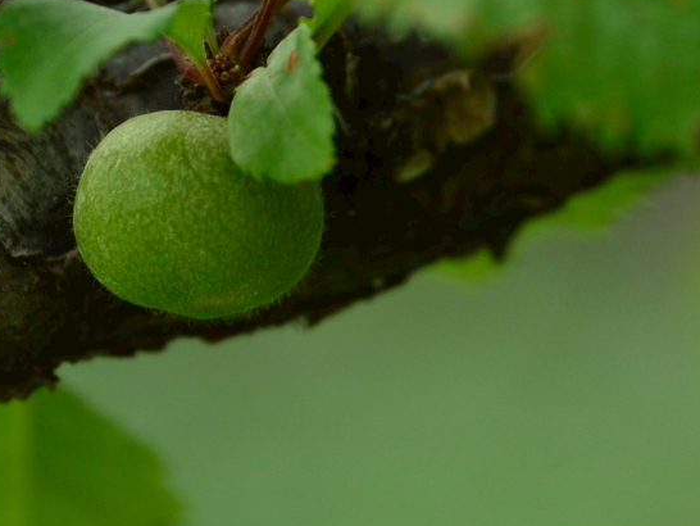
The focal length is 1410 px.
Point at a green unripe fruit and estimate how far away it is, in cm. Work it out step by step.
Pixel: (191, 220)
Opposite edges: (81, 182), (309, 263)
Size in pixels = √((309 - 81)² + (263 - 182)²) = 242 px
Physical size ≈ 2.8 cm
Distance from the camera = focal length × physical size / size in pixels = 1410 × 2.8 / 242 = 16.3 cm
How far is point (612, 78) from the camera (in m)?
0.118
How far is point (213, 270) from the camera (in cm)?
15.9
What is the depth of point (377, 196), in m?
0.208
